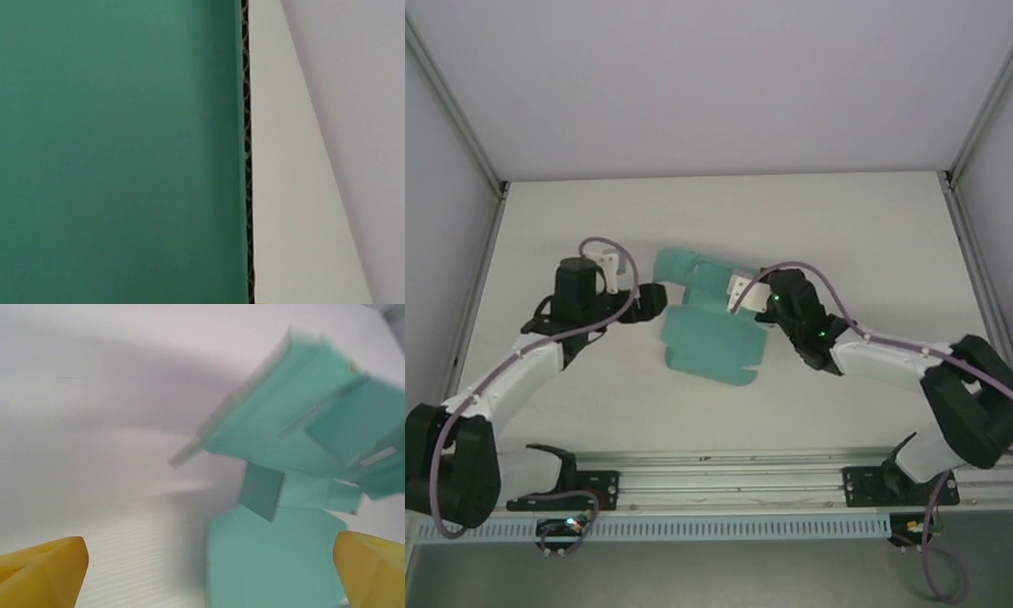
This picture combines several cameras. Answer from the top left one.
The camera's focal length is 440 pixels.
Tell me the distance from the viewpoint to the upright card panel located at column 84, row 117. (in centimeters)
11.4 cm
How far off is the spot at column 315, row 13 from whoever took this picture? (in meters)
0.473 m
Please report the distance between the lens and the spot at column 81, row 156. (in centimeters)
11.4 cm
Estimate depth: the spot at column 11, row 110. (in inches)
4.7 in
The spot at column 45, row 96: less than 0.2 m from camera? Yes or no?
yes
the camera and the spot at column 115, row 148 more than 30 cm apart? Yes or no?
no
